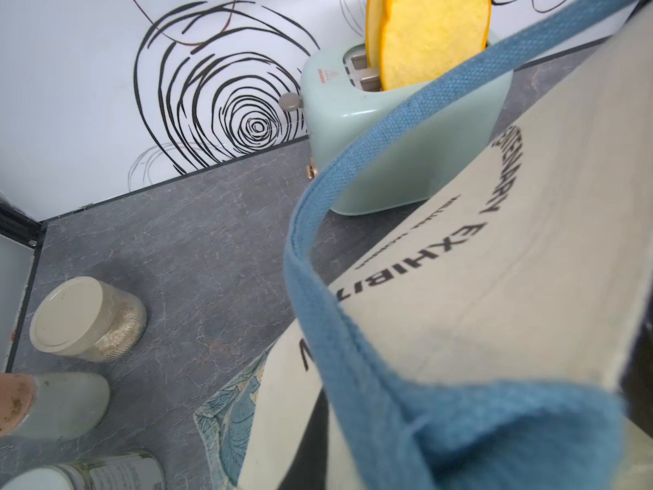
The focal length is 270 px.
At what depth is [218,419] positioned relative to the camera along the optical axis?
0.30m

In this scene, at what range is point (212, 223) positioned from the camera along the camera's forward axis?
43.7cm

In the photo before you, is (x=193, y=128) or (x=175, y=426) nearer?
(x=175, y=426)

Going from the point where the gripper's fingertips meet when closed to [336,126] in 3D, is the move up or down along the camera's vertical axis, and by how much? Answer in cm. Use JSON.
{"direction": "up", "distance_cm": 16.2}

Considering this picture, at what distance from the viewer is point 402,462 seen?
5.8cm

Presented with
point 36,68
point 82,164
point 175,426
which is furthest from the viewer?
point 82,164

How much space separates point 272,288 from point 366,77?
0.26 meters

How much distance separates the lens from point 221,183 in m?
0.47

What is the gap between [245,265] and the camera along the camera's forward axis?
394 mm

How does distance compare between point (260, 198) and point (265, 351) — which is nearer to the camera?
point (265, 351)

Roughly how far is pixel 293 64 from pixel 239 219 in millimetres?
243

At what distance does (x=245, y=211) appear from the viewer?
17.21 inches

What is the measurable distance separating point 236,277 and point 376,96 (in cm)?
27.6

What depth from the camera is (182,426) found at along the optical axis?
0.31 metres

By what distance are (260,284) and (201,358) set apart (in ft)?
0.35

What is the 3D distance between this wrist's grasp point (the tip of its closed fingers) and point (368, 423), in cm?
3.2

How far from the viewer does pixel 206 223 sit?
438 mm

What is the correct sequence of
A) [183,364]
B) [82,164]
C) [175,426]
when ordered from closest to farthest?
[175,426]
[183,364]
[82,164]

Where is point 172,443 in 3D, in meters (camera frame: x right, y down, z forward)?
(-0.167, 0.202, 0.307)

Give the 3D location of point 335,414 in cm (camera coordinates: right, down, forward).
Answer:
(0.2, 4.1, 7.1)

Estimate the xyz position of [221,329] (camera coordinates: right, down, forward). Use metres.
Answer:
(-0.132, 0.101, 0.356)

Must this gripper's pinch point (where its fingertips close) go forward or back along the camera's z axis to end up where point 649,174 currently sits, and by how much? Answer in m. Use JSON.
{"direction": "back", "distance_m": 0.041}

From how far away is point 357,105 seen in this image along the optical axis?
0.868 ft

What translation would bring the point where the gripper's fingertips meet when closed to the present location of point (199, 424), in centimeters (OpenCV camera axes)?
(-14.2, 13.0, 20.8)

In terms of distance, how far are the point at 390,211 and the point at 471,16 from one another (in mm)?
216

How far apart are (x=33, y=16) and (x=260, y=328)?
0.42 meters

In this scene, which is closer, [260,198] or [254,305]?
[254,305]
